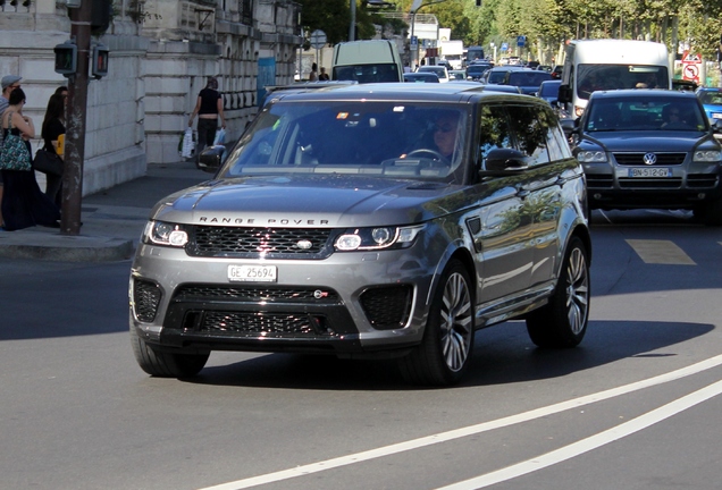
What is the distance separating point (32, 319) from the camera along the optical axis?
1159cm

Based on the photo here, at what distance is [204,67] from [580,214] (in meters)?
25.7

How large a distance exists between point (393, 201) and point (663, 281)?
23.3 ft

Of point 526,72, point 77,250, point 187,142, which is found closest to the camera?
point 77,250

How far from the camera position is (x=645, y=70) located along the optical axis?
33812 millimetres

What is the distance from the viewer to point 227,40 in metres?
41.8

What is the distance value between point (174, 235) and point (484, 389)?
1940 mm

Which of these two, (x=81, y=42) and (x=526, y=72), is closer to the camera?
(x=81, y=42)

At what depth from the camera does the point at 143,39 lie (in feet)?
89.8

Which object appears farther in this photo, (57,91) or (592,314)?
(57,91)

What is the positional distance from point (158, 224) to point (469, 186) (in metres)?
1.85

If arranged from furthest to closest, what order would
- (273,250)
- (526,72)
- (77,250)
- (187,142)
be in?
(526,72)
(187,142)
(77,250)
(273,250)

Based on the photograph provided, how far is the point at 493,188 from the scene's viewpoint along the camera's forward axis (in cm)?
901

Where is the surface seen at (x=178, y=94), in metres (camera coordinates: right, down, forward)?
(-3.99, -3.29, 32.91)

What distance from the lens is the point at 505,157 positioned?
8.83 meters

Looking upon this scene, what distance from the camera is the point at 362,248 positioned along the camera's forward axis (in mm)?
7773

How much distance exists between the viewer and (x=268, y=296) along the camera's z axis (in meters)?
7.77

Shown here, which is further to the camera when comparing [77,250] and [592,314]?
[77,250]

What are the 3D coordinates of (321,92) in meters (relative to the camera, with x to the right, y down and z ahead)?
(-0.25, -0.96, 9.49)

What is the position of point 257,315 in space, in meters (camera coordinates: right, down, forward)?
(-0.54, 0.37, 7.84)

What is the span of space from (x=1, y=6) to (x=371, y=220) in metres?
14.7

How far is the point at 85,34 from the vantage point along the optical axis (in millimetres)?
16766

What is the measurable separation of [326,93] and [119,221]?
35.7 ft
